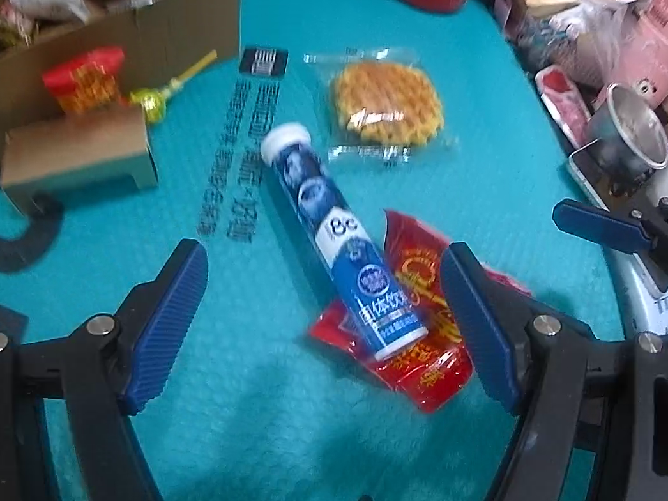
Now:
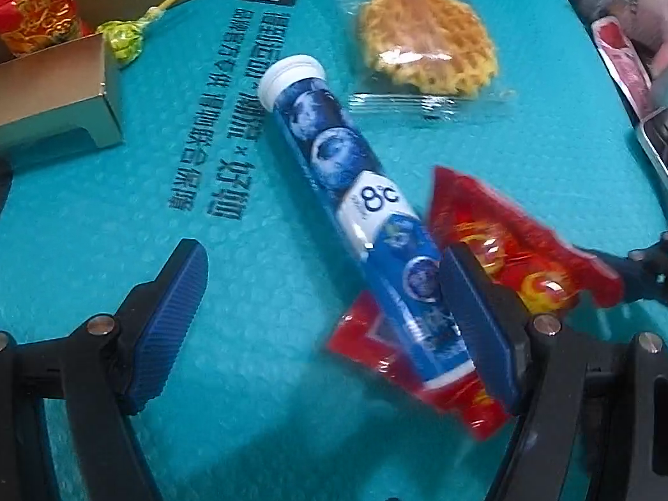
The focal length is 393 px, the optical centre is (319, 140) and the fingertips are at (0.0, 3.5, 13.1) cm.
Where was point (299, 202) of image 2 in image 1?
[290, 230]
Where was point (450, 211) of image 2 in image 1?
[399, 240]
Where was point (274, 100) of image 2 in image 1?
[272, 158]
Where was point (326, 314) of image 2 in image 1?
[308, 318]
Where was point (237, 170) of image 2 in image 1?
[246, 206]
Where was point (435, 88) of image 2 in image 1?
[393, 141]
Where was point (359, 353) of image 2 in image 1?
[334, 349]
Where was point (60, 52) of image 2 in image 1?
[107, 115]
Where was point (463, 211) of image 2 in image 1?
[408, 240]
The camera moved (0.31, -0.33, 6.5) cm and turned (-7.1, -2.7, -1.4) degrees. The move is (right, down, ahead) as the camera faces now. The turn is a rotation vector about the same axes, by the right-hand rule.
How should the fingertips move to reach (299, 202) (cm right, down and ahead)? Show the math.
Same point in image 1: (290, 230)
Lens distortion: too large to triangulate
Depth ≈ 16.9 cm
Right of the camera = (x - centre x) * depth / focal length = (299 - 319) * 16.9 / 393 = -0.9 cm
Down from the camera = (y - centre y) * depth / focal length = (202 - 140) * 16.9 / 393 = 2.7 cm
From the fingertips = (right, down, depth) - fingertips = (-0.9, 2.7, 16.9) - (0.0, 3.5, 13.1) = (-0.9, -0.8, 3.8) cm
Between the fingers? no
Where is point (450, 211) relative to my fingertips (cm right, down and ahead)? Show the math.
Same point in image 1: (399, 240)
Lens distortion: too large to triangulate
Depth ≈ 14.8 cm
Right of the camera ≈ 5.2 cm
Down from the camera ≈ 2.8 cm
From the fingertips = (right, down, depth) - fingertips = (5.2, 2.8, 14.8) - (0.0, 3.5, 13.1) = (5.2, -0.7, 1.7) cm
Between the fingers? no
